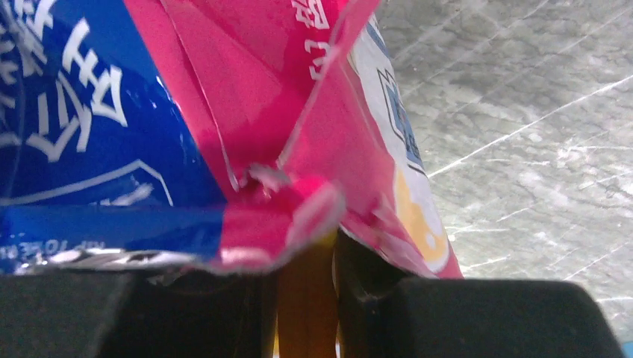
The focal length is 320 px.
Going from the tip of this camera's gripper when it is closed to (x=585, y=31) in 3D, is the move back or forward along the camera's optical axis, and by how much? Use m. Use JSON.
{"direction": "forward", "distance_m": 0.057}

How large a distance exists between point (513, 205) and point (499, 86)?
117 millimetres

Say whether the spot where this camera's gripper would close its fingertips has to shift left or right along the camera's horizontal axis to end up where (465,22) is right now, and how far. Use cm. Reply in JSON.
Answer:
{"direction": "right", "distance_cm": 10.6}

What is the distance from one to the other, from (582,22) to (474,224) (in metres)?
0.189

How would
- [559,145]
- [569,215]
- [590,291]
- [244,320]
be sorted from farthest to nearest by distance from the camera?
[590,291], [569,215], [559,145], [244,320]

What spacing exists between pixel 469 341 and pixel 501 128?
27.0 cm

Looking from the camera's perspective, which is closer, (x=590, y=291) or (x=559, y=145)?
(x=559, y=145)

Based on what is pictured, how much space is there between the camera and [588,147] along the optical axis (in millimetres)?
246

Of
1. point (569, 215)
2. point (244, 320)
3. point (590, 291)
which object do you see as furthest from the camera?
point (590, 291)

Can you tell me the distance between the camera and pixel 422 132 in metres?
0.283

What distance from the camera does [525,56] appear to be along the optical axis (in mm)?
225

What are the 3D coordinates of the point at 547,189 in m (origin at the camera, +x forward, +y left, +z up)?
(0.277, -0.194, -0.011)

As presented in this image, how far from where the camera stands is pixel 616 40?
204 millimetres

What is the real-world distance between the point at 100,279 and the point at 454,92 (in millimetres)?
267

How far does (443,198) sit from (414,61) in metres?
0.137

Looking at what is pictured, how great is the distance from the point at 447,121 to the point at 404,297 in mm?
262

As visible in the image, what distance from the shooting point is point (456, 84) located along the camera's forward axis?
0.823ft

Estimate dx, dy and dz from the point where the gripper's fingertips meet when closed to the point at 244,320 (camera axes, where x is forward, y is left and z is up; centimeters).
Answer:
(-8.3, 1.0, -1.1)

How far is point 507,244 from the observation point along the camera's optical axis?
32.4 centimetres

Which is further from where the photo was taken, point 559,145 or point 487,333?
point 559,145

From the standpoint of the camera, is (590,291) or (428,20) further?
(590,291)

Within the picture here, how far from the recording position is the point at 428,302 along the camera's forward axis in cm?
3.2

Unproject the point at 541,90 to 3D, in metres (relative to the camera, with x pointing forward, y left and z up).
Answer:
(0.234, -0.160, 0.063)

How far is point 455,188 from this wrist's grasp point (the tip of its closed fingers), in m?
0.205

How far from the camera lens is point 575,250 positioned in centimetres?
30.3

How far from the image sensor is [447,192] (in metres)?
0.312

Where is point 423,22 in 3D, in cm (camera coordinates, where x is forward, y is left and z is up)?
(23.3, -7.3, 11.2)
